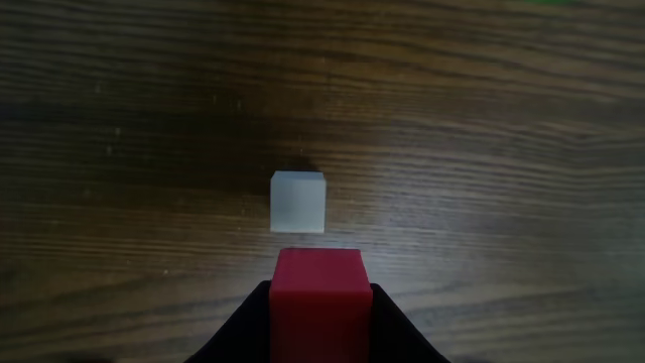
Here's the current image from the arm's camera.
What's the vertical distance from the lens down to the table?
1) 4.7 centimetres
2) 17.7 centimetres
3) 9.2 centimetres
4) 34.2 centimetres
2
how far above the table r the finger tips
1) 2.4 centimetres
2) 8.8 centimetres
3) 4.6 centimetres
2
